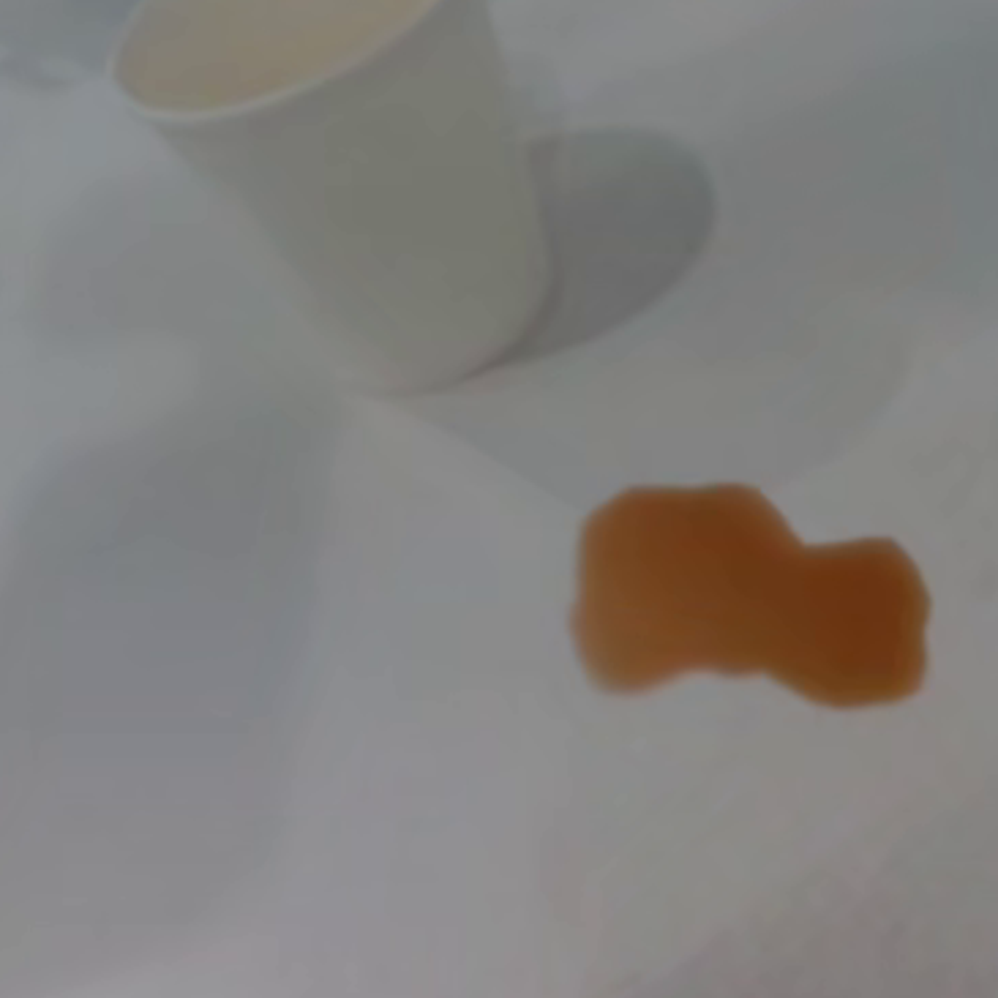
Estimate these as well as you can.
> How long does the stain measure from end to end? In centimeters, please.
5.7
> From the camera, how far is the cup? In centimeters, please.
29.1
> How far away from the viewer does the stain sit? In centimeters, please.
27.3
